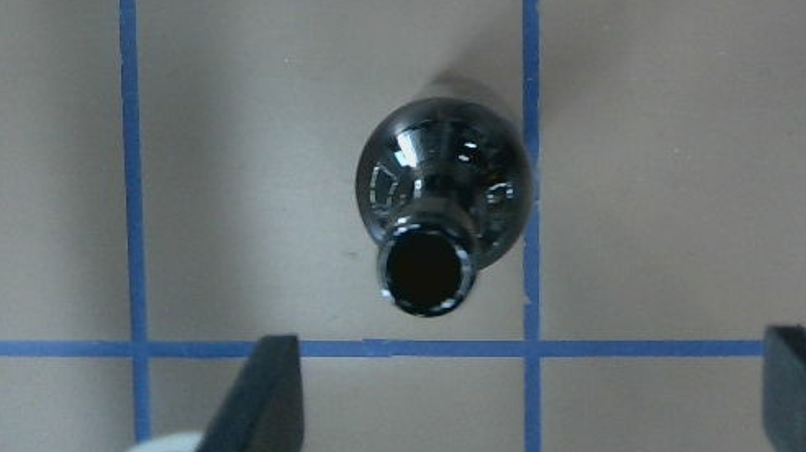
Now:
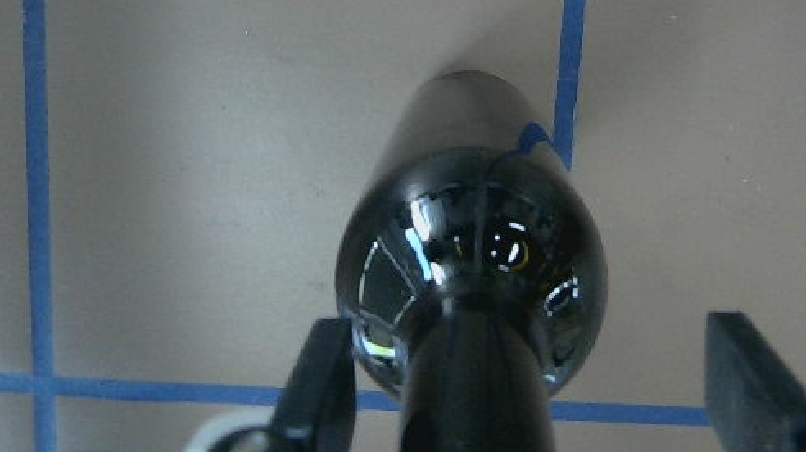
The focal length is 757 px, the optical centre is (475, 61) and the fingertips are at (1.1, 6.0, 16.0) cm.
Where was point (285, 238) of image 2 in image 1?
[323, 218]
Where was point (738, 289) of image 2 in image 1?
[682, 240]
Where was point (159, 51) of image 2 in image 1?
[221, 79]
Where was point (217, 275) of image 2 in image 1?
[271, 251]
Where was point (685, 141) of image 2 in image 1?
[626, 122]
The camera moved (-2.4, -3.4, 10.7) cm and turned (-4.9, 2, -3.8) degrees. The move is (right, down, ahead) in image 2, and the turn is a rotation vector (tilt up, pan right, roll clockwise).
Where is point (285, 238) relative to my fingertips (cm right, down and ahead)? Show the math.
In image 1: (323, 218)
Lens distortion: small
Corrected for the turn = (323, 218) rotated by (4.9, -2, 3.8) degrees = (290, 141)
Disparity in y = 141 − 238 = -97 px
Pixels from centre = 141 − 61 = 80 px
Depth = (focal length × move down − pixels from centre × move ahead) ÷ disparity = (757 × (-3.4) − 80 × 10.7) ÷ (-97) = (-2573.8 − 856) ÷ (-97) = -3429.8 ÷ (-97) = 35.4 cm
Right of the camera = (x − centre x) × depth ÷ focal length = (285 − 475) × 35.4 ÷ 757 = -8.9 cm
Down from the camera = (y − centre y) × depth ÷ focal length = (238 − 61) × 35.4 ÷ 757 = 8.3 cm
From the fingertips = (right, down, depth) − fingertips = (-8.9, 8.3, 35.4) − (1.1, 6.0, 16.0) = (-10.0, 2.3, 19.4) cm
Would the fingertips close on that exact spot? no
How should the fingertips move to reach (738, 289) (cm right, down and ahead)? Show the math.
In image 1: (682, 240)
Lens distortion: small
Corrected for the turn = (682, 240) rotated by (4.9, -2, 3.8) degrees = (641, 184)
Disparity in y = 184 − 289 = -105 px
Pixels from centre = 184 − 61 = 123 px
Depth = (focal length × move down − pixels from centre × move ahead) ÷ disparity = (757 × (-3.4) − 123 × 10.7) ÷ (-105) = (-2573.8 − 1316.1) ÷ (-105) = -3889.9 ÷ (-105) = 37.0 cm
Right of the camera = (x − centre x) × depth ÷ focal length = (738 − 475) × 37.0 ÷ 757 = 12.9 cm
Down from the camera = (y − centre y) × depth ÷ focal length = (289 − 61) × 37.0 ÷ 757 = 11.1 cm
From the fingertips = (right, down, depth) − fingertips = (12.9, 11.1, 37.0) − (1.1, 6.0, 16.0) = (11.8, 5.1, 21.0) cm
Would the fingertips close on that exact spot? no
